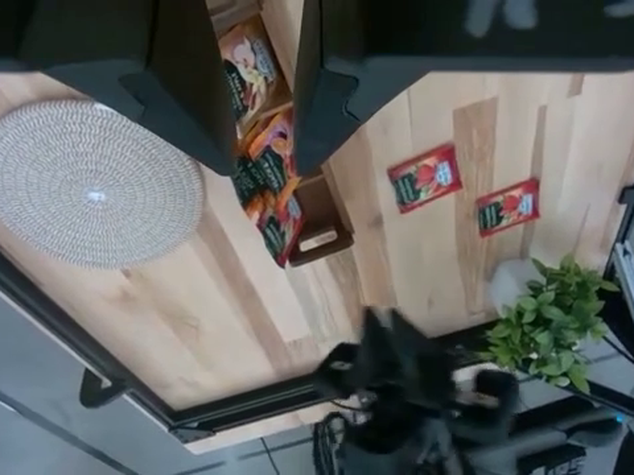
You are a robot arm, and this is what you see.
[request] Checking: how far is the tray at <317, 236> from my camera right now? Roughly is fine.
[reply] approx. 454 mm
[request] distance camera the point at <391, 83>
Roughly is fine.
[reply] approx. 62 mm
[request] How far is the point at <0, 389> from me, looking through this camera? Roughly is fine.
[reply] approx. 1970 mm
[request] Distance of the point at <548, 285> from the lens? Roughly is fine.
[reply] approx. 522 mm
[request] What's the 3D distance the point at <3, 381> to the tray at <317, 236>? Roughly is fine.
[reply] approx. 2179 mm
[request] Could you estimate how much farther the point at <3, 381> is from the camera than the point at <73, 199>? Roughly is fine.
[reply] approx. 1529 mm
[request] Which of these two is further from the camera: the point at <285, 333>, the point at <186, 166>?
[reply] the point at <285, 333>
